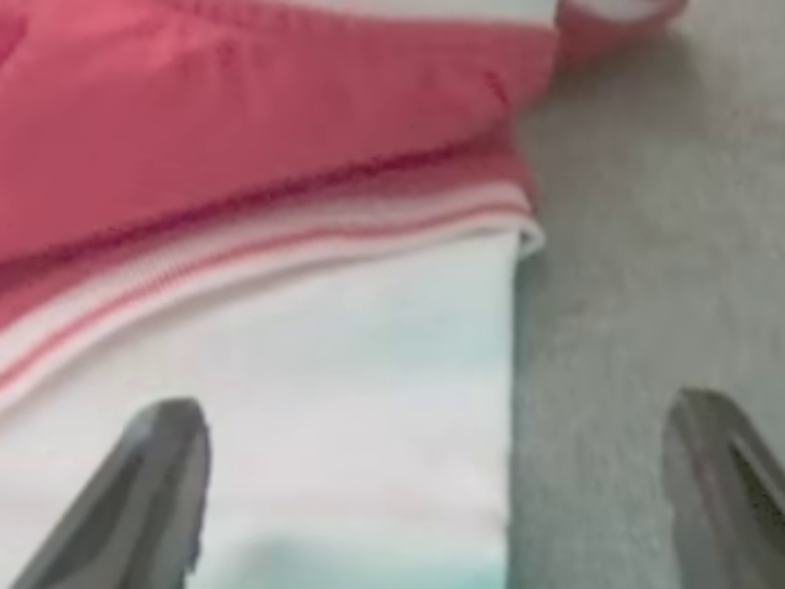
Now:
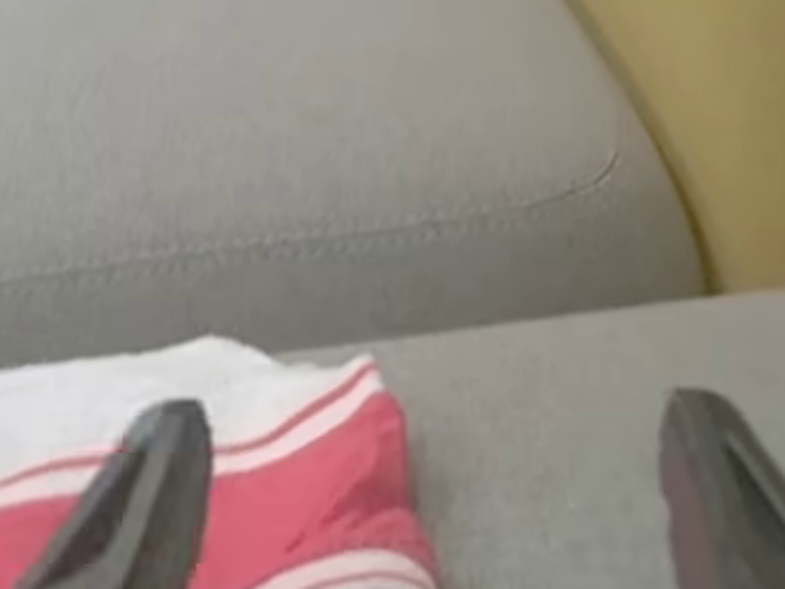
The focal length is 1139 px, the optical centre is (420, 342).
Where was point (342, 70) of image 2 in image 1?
out of view
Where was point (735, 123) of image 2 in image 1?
out of view
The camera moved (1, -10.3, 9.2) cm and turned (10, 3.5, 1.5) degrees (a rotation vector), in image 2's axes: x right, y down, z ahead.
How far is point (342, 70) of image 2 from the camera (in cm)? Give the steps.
Match in image 1: out of view, so can't triangulate
Depth: about 57.5 cm
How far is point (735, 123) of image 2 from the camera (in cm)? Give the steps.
Match in image 1: out of view, so can't triangulate
Depth: about 48.5 cm
